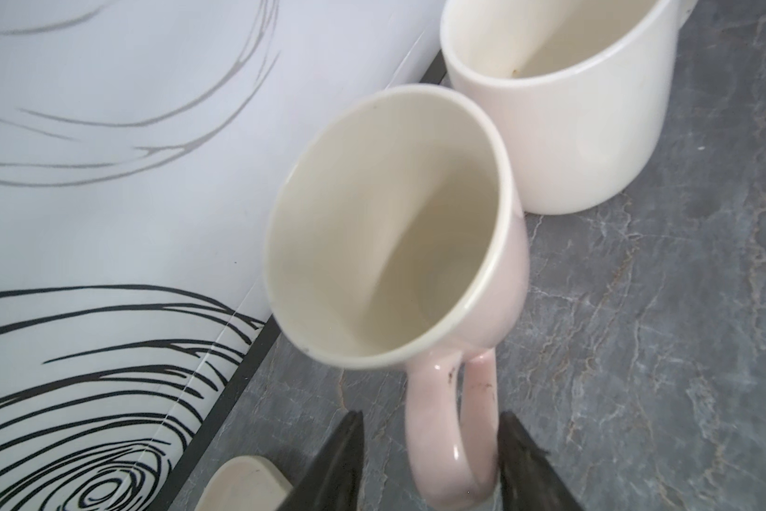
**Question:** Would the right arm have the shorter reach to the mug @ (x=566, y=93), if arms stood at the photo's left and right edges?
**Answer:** Yes.

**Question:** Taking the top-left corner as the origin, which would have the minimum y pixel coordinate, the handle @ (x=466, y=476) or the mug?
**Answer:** The mug.

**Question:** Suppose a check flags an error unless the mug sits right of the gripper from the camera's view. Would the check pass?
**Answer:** Yes.

